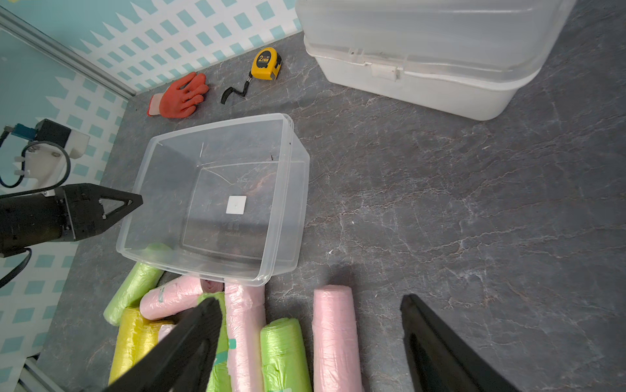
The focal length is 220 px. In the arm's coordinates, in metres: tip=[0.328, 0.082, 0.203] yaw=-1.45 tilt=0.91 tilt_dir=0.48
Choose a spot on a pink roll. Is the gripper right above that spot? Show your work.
Pink roll: pixel (333, 335)
Where the gripper would land: (376, 293)
Gap right in the image ≈ -0.043 m
Gap up in the image ≈ -0.038 m
Image right, in the arm's axes = (cos(yaw), sin(yaw)) = (cos(-1.45), sin(-1.45)) = (0.121, -0.993)
Image up, in the arm's axes = (-sin(yaw), cos(yaw)) = (0.993, 0.121)
Move = gap right × image right + gap up × image up = -0.043 × (0.121, -0.993) + (-0.038) × (0.993, 0.121) = (-0.043, 0.038) m
Goal = tip + move = (0.328, 0.082) + (-0.043, 0.038) = (0.285, 0.120) m
Length of the move = √((-0.043)² + 0.038²) = 0.057 m
Lined up (within 0.02 m)? 0.057 ≥ 0.02, so no
